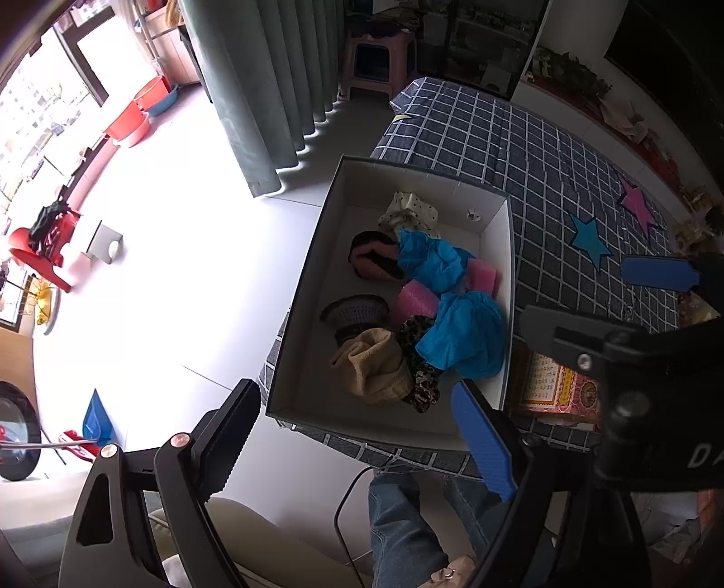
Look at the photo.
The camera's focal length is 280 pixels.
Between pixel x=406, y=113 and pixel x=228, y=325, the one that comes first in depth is pixel x=406, y=113.
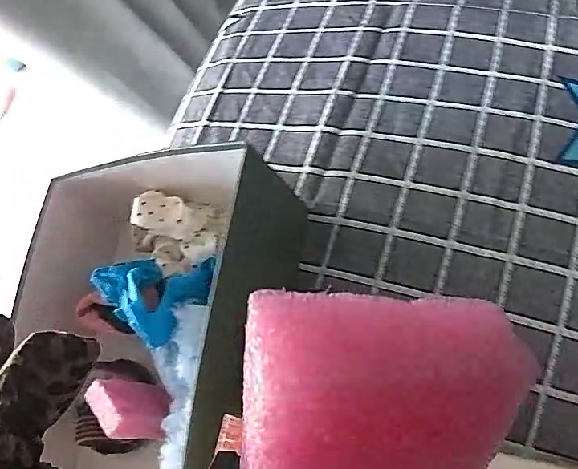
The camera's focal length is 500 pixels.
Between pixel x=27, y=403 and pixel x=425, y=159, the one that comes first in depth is pixel x=27, y=403.
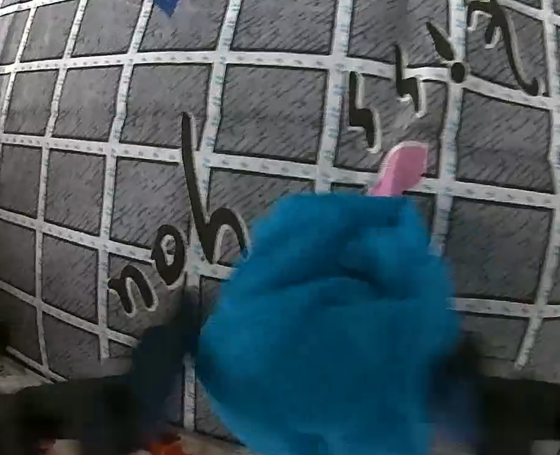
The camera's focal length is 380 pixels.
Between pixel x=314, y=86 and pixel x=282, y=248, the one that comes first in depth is pixel x=282, y=248.
